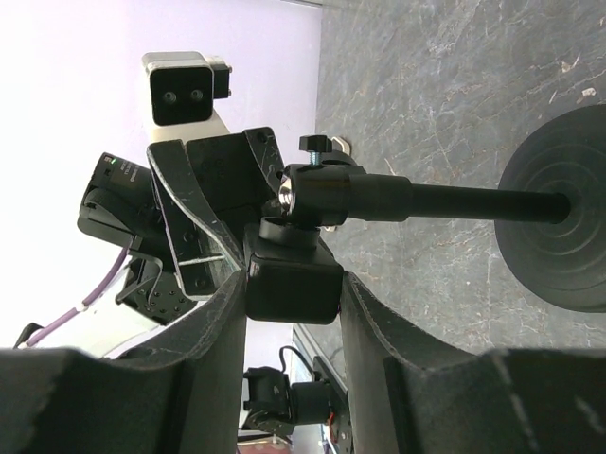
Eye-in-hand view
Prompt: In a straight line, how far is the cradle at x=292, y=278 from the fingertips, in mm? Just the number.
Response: 14

